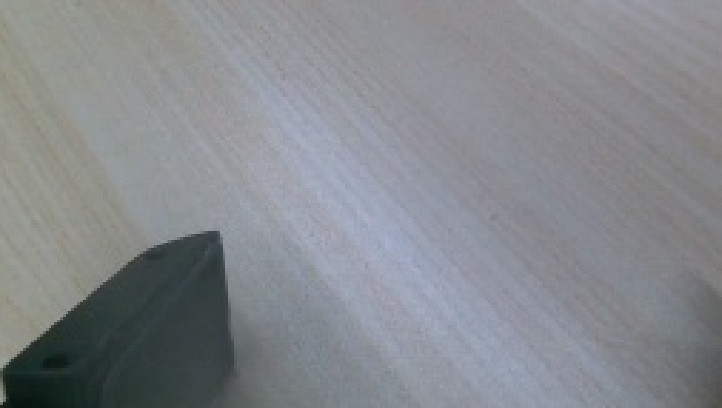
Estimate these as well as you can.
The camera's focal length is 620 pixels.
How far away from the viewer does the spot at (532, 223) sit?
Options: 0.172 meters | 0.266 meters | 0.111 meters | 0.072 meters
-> 0.111 meters
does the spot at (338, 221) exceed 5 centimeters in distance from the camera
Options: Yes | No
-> Yes
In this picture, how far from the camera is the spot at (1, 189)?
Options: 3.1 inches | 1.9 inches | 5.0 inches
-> 5.0 inches
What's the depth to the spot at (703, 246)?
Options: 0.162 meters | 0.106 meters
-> 0.106 meters
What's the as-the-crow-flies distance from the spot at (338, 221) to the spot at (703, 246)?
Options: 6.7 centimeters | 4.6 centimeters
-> 6.7 centimeters
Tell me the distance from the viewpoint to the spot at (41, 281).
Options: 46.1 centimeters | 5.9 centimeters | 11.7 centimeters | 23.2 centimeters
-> 11.7 centimeters
